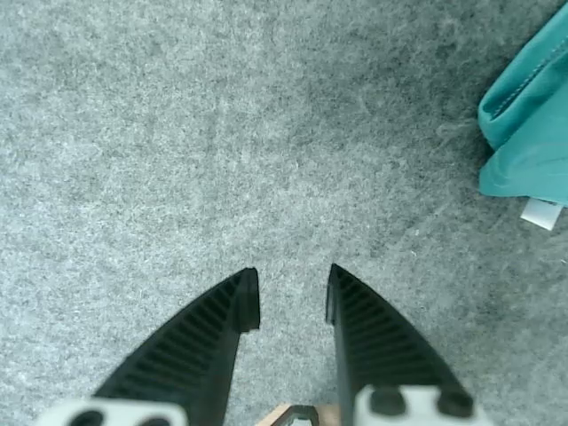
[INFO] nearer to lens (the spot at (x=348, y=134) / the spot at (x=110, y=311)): The spot at (x=348, y=134)
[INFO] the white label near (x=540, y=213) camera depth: 0.20 m
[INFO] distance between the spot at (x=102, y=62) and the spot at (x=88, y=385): 0.17 m
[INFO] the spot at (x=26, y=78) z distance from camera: 0.17 m
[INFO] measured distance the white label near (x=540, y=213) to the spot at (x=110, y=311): 0.22 m
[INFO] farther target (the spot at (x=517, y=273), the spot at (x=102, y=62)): The spot at (x=517, y=273)
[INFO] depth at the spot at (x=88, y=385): 0.23 m
